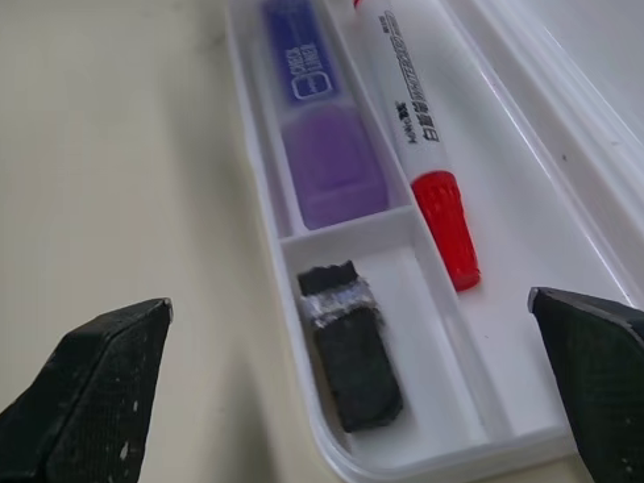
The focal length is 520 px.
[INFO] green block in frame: false
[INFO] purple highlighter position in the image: x=323, y=141
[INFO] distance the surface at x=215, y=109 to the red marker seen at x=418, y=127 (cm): 8
